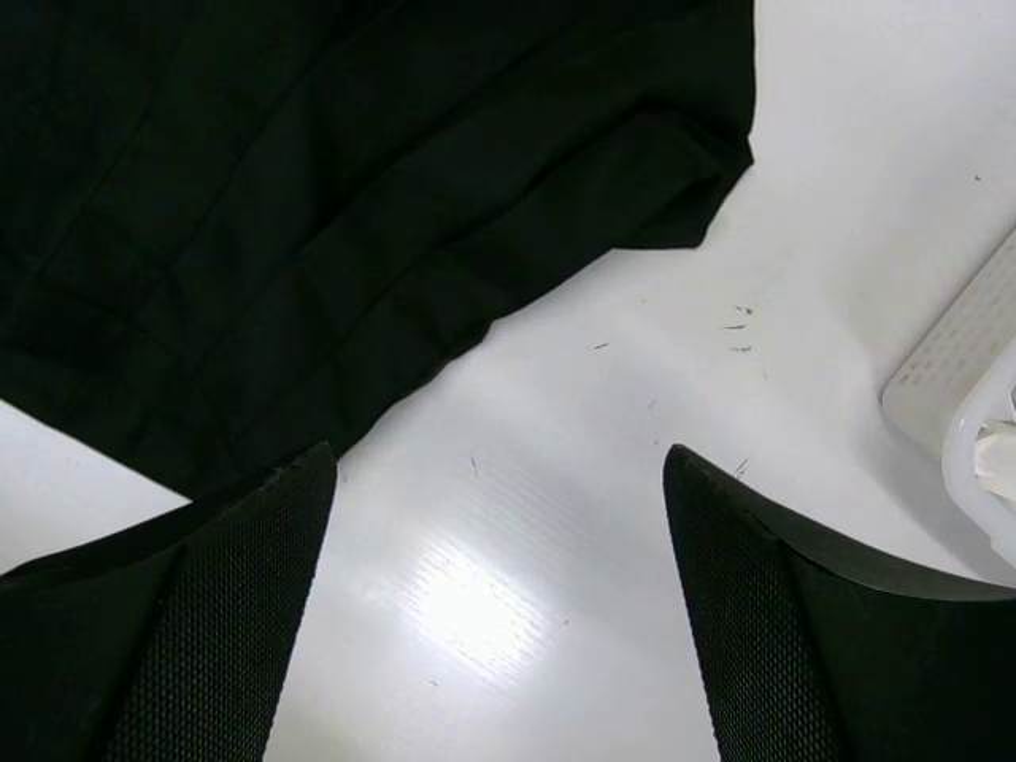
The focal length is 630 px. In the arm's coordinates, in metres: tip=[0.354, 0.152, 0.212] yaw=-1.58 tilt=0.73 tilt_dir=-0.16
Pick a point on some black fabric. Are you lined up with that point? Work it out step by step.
Black fabric: at (273, 205)
Spot straight below the gripper: (466, 356)
Offset right in the picture ~ -0.093 m
Offset up in the picture ~ 0.076 m
Picture right, in the arm's axes = (cos(yaw), sin(yaw)) = (cos(-1.58), sin(-1.58)) = (-0.009, -1.000)
Picture up, in the arm's axes = (-sin(yaw), cos(yaw)) = (1.000, -0.009)
Move = offset right * picture right + offset up * picture up = -0.093 * (-0.009, -1.000) + 0.076 * (1.000, -0.009) = (0.077, 0.092) m
Goal = tip + move = (0.354, 0.152) + (0.077, 0.092) = (0.431, 0.244) m
Distance to move = sqrt(0.077**2 + 0.092**2) = 0.120 m
Lined up (within 0.02 m)? 0.120 >= 0.02, so no
